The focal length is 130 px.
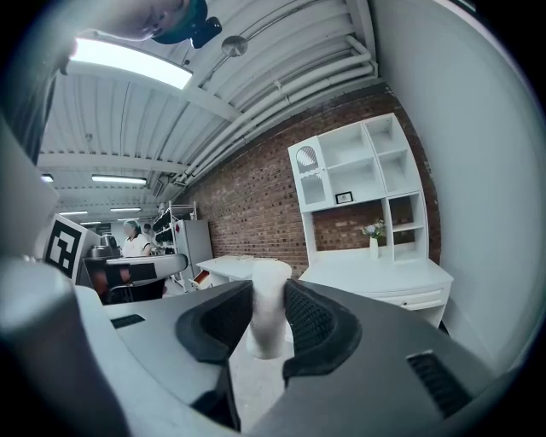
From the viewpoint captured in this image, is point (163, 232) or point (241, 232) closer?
point (241, 232)

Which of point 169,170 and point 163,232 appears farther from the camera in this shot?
point 163,232

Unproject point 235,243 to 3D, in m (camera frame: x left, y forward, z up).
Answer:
(0.583, 2.095, -0.504)

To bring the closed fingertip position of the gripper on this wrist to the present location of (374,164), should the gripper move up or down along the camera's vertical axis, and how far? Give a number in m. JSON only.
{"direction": "up", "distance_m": 0.444}

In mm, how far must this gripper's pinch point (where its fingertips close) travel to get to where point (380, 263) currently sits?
1159

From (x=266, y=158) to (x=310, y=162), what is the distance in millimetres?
832

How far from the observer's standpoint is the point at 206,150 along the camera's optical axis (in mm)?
1798

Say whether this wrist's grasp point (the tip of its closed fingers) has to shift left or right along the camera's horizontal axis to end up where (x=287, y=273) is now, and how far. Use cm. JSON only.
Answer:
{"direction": "right", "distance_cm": 2.1}

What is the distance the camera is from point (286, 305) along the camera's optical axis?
96mm

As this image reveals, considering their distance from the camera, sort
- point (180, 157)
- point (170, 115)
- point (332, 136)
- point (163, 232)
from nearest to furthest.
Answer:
point (332, 136) < point (170, 115) < point (180, 157) < point (163, 232)

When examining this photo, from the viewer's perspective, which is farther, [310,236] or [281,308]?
[310,236]

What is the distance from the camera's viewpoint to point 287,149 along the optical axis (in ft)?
5.044

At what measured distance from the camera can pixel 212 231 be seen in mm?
2506

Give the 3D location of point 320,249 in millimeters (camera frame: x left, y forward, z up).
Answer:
(-551, 1332, -394)

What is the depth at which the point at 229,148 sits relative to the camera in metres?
1.893

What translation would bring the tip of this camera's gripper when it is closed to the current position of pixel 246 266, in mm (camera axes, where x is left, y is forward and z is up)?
(271, 1338, -575)

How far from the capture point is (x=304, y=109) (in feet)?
4.497

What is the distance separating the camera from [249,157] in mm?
1892

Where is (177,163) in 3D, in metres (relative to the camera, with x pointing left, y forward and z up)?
(2.155, 2.498, 1.178)

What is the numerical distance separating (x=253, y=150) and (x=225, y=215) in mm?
1204

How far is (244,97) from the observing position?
4.600 ft

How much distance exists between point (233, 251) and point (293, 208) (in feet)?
4.349

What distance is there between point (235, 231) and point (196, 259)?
935 millimetres

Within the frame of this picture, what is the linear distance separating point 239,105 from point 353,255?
2.378 metres

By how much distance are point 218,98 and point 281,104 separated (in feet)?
2.868

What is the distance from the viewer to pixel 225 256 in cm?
217.3

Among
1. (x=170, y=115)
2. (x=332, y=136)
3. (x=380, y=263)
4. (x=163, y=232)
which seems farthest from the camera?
(x=163, y=232)
